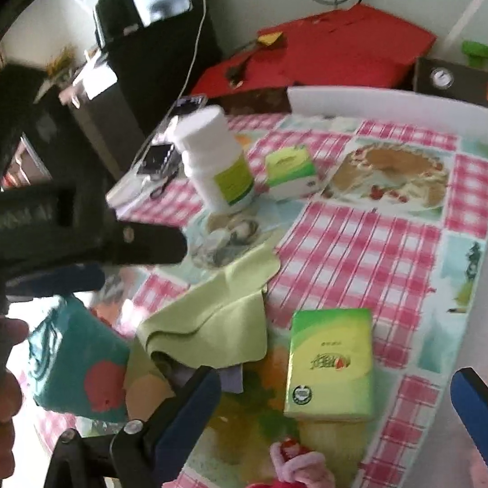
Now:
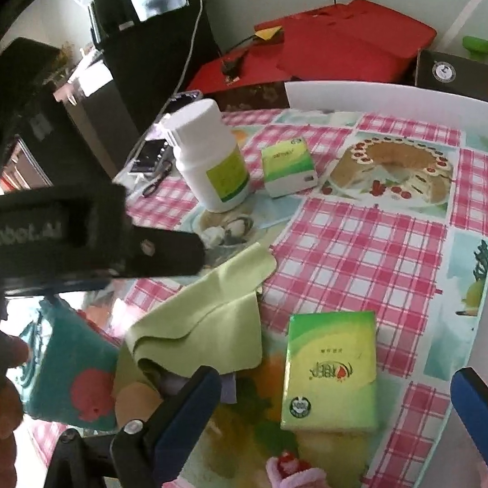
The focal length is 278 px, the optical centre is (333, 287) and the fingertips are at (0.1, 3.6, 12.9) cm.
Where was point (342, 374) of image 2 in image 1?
[340, 365]
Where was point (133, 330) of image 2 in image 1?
[145, 326]
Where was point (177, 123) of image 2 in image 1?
[185, 130]
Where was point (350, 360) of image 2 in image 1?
[348, 353]
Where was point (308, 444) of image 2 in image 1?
[309, 430]
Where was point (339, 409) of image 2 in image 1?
[338, 398]
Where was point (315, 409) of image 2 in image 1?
[315, 397]
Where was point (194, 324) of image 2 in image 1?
[203, 320]
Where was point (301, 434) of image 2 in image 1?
[302, 420]
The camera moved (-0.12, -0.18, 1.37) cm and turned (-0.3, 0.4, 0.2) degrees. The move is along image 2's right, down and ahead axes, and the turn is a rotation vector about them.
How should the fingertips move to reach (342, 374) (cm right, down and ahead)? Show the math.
Same point in image 1: (340, 365)
Lens distortion: small
Corrected for the turn = (340, 365) rotated by (0.3, -0.4, -0.2) degrees = (338, 363)
Parallax in y = 363 - 374 = -11 px
Pixels from centre = 363 - 287 = 76 px
Depth = (focal length * move down - pixels from centre * move ahead) / parallax = (278 * (-0.18) - 76 * 1.37) / (-11) = (-50.04 - 104.12) / (-11) = -154.16 / (-11) = 14.0 cm
Right of the camera ~ 0.5 cm
Down from the camera ~ 4.6 cm
From the fingertips = (right, down, depth) - fingertips = (0.5, 4.6, 14.0) - (0.1, 3.6, 12.9) = (0.4, 1.0, 1.1) cm
Is that point where the fingertips would close? maybe
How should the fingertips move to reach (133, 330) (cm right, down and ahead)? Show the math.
Same point in image 1: (145, 326)
Lens distortion: too large to triangulate
Depth ~ 13.8 cm
Right of the camera ~ -12.4 cm
Down from the camera ~ 2.7 cm
From the fingertips = (right, down, depth) - fingertips = (-12.4, 2.7, 13.8) - (0.1, 3.6, 12.9) = (-12.5, -0.9, 0.9) cm
Is that point where the fingertips would close? no
